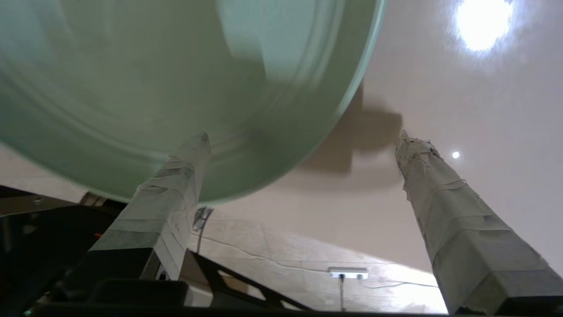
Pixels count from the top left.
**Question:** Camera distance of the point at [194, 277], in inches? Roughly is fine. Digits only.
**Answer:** 15

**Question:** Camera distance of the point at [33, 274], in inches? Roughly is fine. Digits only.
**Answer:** 14

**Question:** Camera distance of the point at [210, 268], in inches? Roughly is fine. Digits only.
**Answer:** 16

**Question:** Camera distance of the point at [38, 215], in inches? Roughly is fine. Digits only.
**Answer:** 15

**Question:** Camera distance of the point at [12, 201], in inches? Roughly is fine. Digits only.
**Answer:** 15

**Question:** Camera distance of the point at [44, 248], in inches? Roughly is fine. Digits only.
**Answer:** 14

